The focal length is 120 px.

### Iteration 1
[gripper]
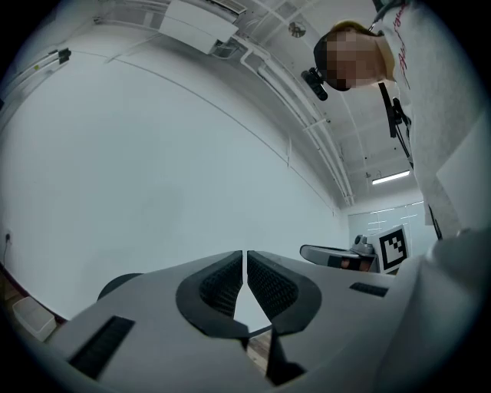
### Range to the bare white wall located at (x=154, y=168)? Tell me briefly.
Close to 0.59m.


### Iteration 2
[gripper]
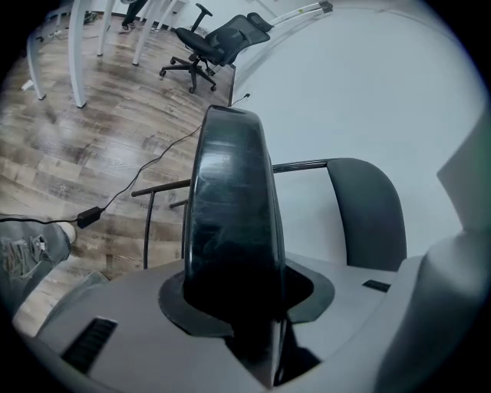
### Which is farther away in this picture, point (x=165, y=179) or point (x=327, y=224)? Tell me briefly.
Point (x=165, y=179) is deeper.

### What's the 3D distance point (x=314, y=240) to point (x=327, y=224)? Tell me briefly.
It's about 0.06m.

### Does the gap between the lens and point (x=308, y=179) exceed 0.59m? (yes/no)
no

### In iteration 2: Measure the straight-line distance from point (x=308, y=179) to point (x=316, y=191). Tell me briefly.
The distance is about 0.05m.

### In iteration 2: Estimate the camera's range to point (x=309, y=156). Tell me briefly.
The depth is 0.41m.

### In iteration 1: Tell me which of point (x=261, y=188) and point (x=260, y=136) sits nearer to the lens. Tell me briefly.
Point (x=261, y=188) is nearer.

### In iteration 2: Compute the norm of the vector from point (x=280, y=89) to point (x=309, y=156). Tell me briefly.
Estimated: 0.58m.

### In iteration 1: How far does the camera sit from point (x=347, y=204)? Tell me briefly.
Maybe 3.75m.

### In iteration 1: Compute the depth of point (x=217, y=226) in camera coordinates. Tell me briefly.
Roughly 0.78m from the viewpoint.

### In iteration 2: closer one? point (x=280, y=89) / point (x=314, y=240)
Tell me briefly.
Point (x=314, y=240), by the look of it.

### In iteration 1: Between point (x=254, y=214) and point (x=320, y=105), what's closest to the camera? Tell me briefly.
That would be point (x=254, y=214).

